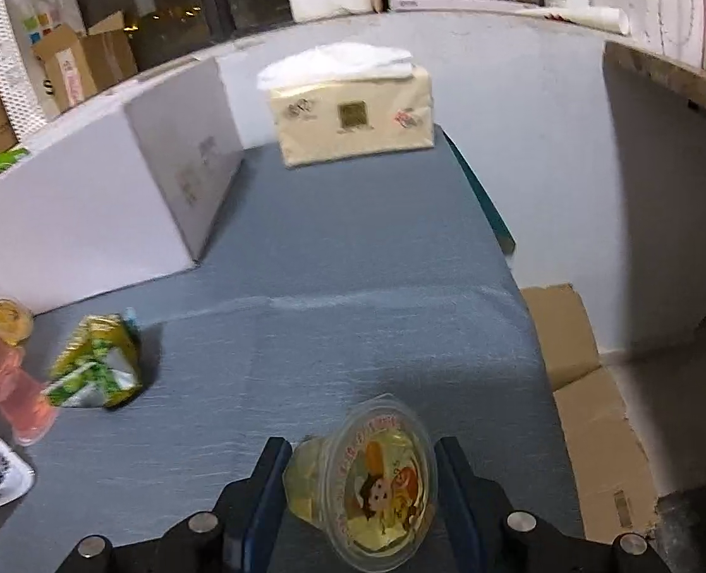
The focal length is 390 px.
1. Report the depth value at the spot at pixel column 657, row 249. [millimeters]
568 mm
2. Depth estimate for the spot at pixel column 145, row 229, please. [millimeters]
217 mm
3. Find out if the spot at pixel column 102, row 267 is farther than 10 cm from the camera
yes
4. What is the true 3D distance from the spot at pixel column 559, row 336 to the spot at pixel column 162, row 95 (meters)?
0.631 m
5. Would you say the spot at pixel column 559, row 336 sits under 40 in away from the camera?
yes
